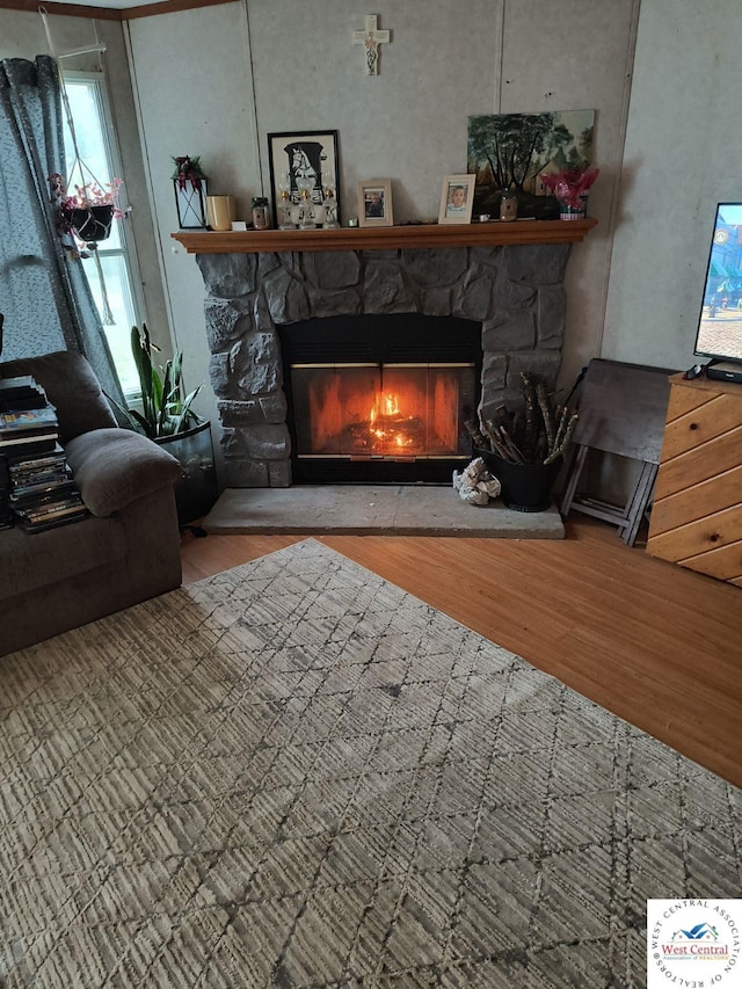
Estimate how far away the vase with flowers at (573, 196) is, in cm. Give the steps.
Opposite edges: (540, 176), (598, 176)
True size ≈ 23.9 cm
Size in the image = 598 - 540 = 58 px
Focal length ≈ 700 px
Distance = focal length × true size / size in the image = 700 × 23.9 / 58 = 288.4 cm
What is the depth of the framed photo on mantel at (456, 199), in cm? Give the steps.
Opposite edges: (459, 174), (454, 224)
True size ≈ 22.2 cm
Size in the image = √((459 - 454)² + (224 - 174)²) = 50 px
Distance = focal length × true size / size in the image = 700 × 22.2 / 50 = 310.8 cm
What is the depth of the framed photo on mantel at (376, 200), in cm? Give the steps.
Opposite edges: (376, 179), (376, 226)
True size ≈ 21.5 cm
Size in the image = 226 - 179 = 47 px
Distance = focal length × true size / size in the image = 700 × 21.5 / 47 = 320.2 cm
